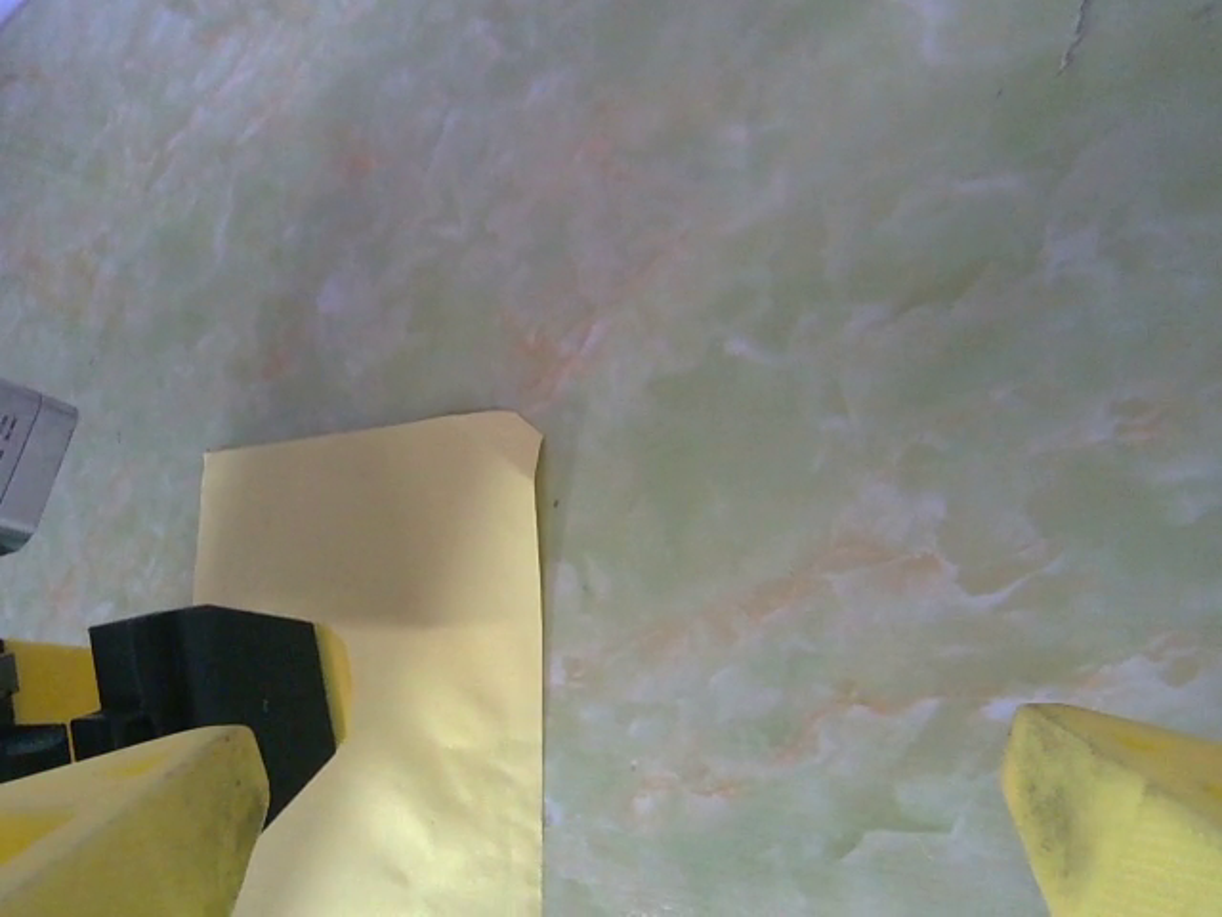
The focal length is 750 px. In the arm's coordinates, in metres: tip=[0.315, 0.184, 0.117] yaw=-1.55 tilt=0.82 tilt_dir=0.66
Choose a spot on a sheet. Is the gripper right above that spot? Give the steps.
Sheet: at (430, 631)
Spot straight below the gripper: (862, 674)
Error right in the picture: about -0.143 m
Error up in the picture: about 0.011 m
Picture right, in the arm's axes = (cos(yaw), sin(yaw)) = (cos(-1.55), sin(-1.55)) = (0.021, -1.000)
Picture up, in the arm's axes = (-sin(yaw), cos(yaw)) = (1.000, 0.021)
Move = error right * picture right + error up * picture up = -0.143 * (0.021, -1.000) + 0.011 * (1.000, 0.021) = (0.008, 0.143) m
Target = tip + move = (0.315, 0.184) + (0.008, 0.143) = (0.323, 0.327) m
Distance to move = sqrt(0.008^2 + 0.143^2) = 0.143 m
Lined up (within 0.02 m)? 0.143 >= 0.02, so no
